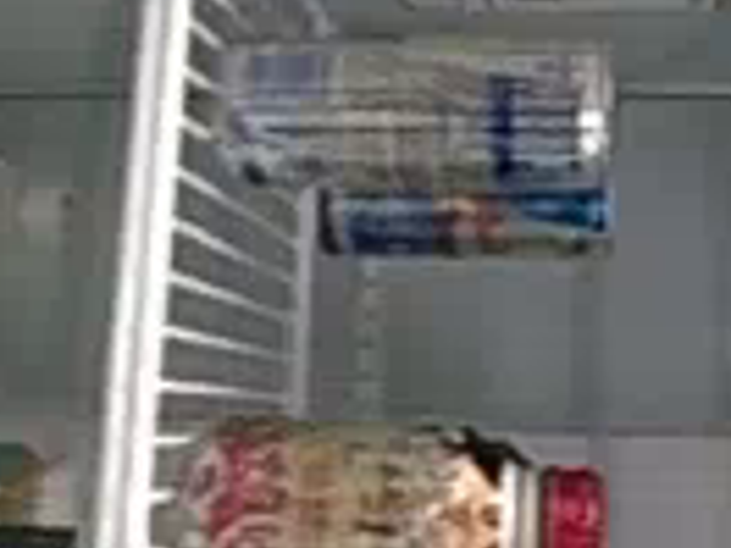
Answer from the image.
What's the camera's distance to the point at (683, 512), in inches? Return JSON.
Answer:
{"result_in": 25.4}
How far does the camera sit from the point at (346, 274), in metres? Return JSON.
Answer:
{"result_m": 0.678}
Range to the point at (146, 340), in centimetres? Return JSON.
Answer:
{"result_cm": 36.4}
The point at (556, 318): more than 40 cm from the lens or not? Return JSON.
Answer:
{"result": true}
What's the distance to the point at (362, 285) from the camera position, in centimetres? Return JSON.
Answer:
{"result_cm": 68.9}
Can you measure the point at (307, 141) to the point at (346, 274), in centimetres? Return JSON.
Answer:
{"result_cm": 27.6}
